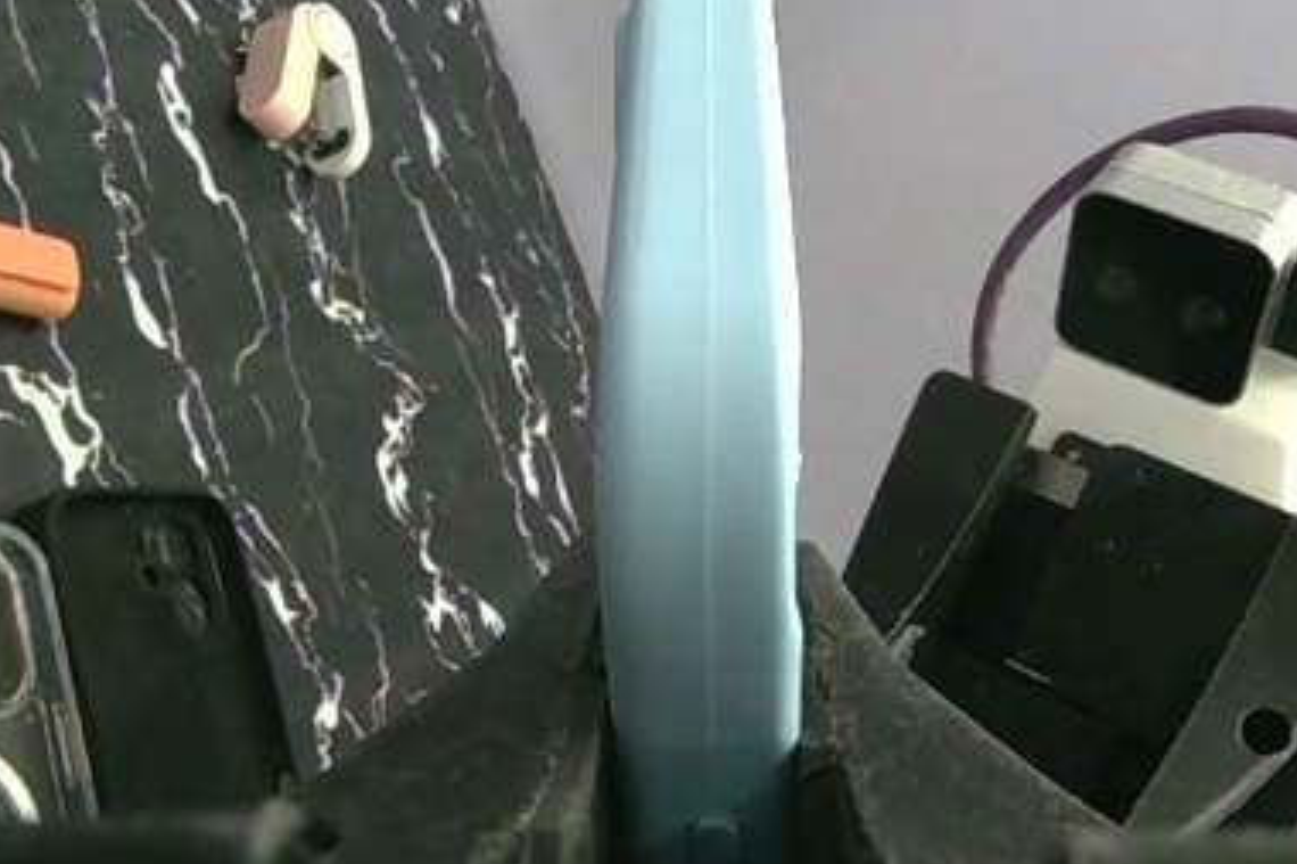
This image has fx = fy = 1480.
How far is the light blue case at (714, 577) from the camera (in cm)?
9.3
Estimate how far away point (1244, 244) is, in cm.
27.8
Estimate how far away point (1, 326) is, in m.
0.405
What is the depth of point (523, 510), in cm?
63.8
